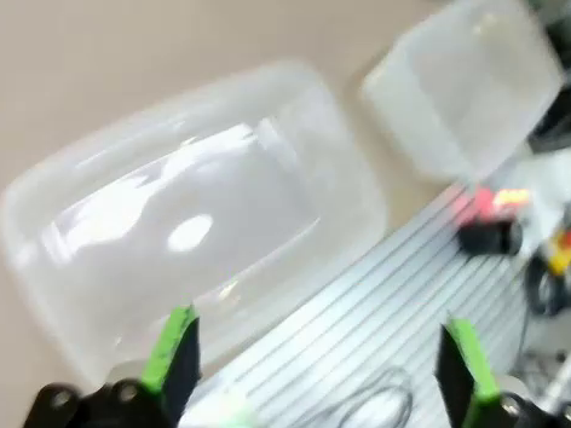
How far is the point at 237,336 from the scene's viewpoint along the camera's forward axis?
1.545ft

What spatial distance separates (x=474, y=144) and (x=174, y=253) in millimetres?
492

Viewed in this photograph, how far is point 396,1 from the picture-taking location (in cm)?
63.6

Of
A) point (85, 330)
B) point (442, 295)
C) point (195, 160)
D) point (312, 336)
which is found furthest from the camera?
point (442, 295)

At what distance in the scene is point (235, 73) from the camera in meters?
0.508

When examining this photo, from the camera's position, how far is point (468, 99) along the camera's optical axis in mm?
664

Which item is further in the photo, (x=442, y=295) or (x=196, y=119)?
(x=442, y=295)

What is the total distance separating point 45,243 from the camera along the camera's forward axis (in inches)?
15.86

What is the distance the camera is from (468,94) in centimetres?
66.6

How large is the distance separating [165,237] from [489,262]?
64.0 centimetres

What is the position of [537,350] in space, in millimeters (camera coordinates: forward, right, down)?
(857, 576, 313)

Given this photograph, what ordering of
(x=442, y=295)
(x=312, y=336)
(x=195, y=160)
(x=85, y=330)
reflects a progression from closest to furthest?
(x=85, y=330) < (x=195, y=160) < (x=312, y=336) < (x=442, y=295)

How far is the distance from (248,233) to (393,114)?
0.248 m

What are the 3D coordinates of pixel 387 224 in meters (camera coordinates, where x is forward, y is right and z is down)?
(0.567, 0.134, 0.014)

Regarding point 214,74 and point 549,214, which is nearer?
point 214,74

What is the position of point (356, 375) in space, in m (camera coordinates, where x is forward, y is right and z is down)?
(0.657, 0.111, 0.256)

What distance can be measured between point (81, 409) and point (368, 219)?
1.616 ft

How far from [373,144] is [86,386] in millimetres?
458

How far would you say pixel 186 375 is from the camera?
12.1 centimetres

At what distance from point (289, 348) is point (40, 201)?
0.391 metres

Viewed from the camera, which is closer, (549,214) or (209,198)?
(209,198)

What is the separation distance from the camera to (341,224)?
540 mm

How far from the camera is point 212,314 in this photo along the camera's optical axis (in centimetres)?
46.4
